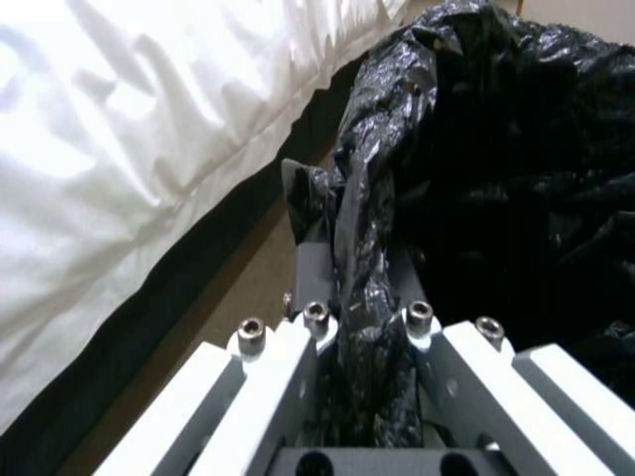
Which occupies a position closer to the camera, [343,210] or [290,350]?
[290,350]

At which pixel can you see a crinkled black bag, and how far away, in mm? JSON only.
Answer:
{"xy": [503, 151], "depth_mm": 167}

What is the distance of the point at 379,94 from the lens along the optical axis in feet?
0.37

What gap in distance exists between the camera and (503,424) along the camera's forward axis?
0.07m

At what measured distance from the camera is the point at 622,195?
161 mm

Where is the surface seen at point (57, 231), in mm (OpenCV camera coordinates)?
(-194, -3, 240)

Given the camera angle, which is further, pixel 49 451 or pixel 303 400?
pixel 49 451

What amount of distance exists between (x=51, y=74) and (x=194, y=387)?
0.25 meters

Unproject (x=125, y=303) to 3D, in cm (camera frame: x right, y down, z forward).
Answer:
(-22.0, 5.7, 37.0)

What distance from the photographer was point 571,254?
0.18 metres

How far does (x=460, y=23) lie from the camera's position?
0.13 metres

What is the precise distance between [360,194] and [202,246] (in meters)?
0.42

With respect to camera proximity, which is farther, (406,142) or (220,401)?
(406,142)

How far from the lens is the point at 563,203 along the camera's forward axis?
172 millimetres

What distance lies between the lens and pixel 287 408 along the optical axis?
7.8 centimetres

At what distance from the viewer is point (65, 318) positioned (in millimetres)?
270

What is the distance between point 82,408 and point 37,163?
0.22m

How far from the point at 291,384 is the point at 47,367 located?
0.937ft
